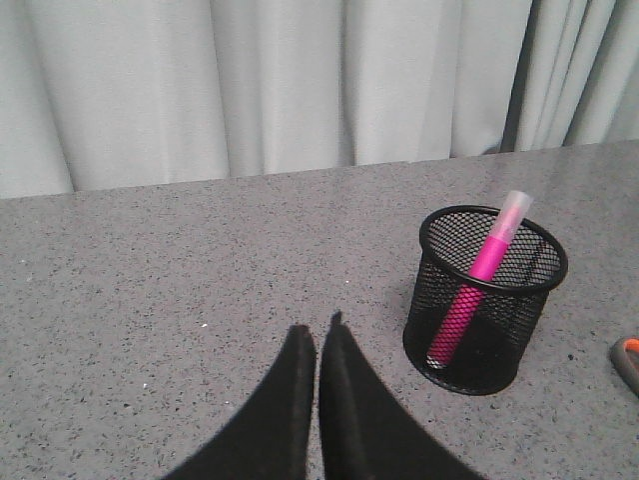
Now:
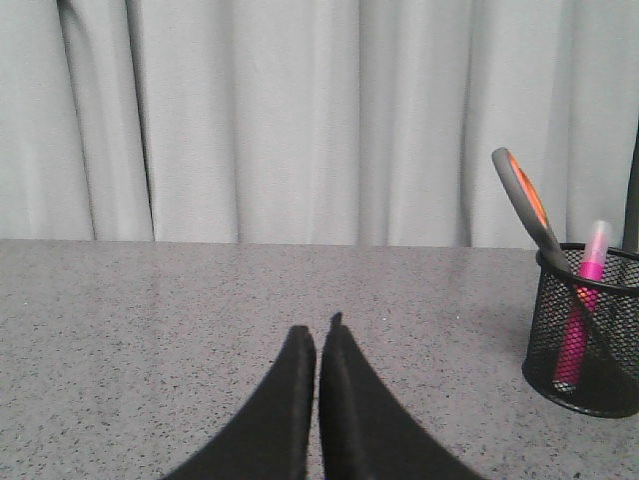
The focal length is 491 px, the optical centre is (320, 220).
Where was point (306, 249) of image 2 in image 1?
[164, 193]
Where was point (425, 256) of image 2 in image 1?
[307, 187]
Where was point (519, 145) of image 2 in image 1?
[407, 48]
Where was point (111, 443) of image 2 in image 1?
out of view
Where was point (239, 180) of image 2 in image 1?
[57, 109]
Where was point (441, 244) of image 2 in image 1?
[324, 163]
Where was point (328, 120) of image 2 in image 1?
[169, 28]
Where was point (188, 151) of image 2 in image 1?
out of view
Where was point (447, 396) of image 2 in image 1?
hidden
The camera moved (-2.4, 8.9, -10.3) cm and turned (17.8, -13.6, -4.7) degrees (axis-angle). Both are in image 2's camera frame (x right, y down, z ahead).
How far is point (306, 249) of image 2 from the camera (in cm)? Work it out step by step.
In image 1: (164, 193)
Lens distortion: small
With the camera's turn undone = (164, 193) rotated by (-17.8, 13.6, 4.7) degrees = (280, 339)
Shift in y = 339 − 249 = 90 px
Pixels from centre = 339 − 220 = 119 px
Depth = (focal length × move down − pixels from centre × move ahead) ÷ shift = (491 × 8.9 − 119 × (-10.3)) ÷ 90 = (4369.9 − (-1225.7)) ÷ 90 = 5595.6 ÷ 90 = 62.2 cm
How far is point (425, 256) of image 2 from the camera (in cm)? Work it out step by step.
In image 1: (307, 187)
Lens distortion: small
With the camera's turn undone = (307, 187) rotated by (-17.8, 13.6, 4.7) degrees = (424, 348)
Shift in y = 348 − 256 = 92 px
Pixels from centre = 348 − 220 = 128 px
Depth = (focal length × move down − pixels from centre × move ahead) ÷ shift = (491 × 8.9 − 128 × (-10.3)) ÷ 92 = (4369.9 − (-1318.4)) ÷ 92 = 5688.3 ÷ 92 = 61.8 cm
